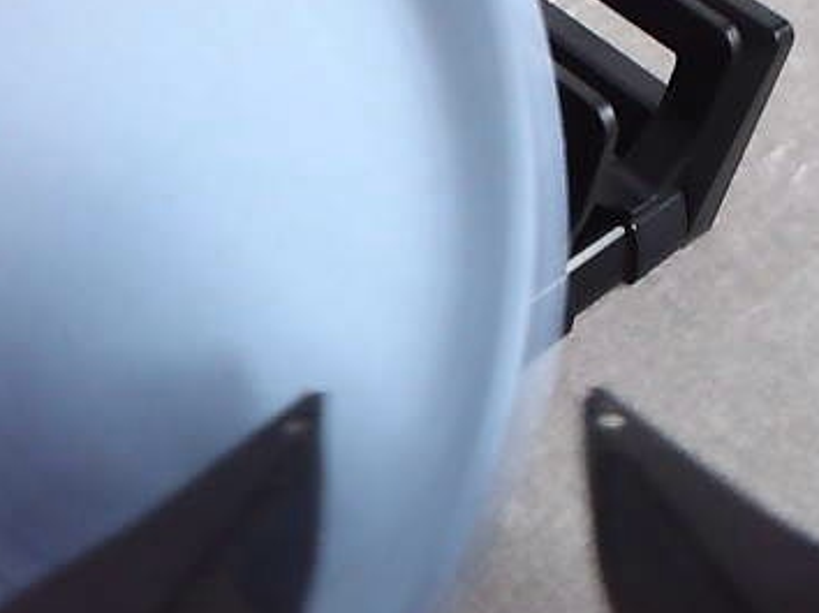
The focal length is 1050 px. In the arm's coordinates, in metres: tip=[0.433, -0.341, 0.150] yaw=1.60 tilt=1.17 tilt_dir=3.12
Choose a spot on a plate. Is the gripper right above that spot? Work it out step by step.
Plate: at (130, 126)
Where the gripper would land: (450, 449)
Error right in the image: about -0.052 m
Error up in the image: about 0.058 m
Image right, in the arm's axes = (cos(yaw), sin(yaw)) = (cos(1.60), sin(1.60)) = (-0.029, 1.000)
Image up, in the arm's axes = (-sin(yaw), cos(yaw)) = (-1.000, -0.029)
Move = error right * image right + error up * image up = -0.052 * (-0.029, 1.000) + 0.058 * (-1.000, -0.029) = (-0.056, -0.054) m
Goal = tip + move = (0.433, -0.341) + (-0.056, -0.054) = (0.377, -0.395) m
Length of the move = sqrt((-0.056)^2 + (-0.054)^2) = 0.078 m
Lined up (within 0.02 m)? 0.078 >= 0.02, so no
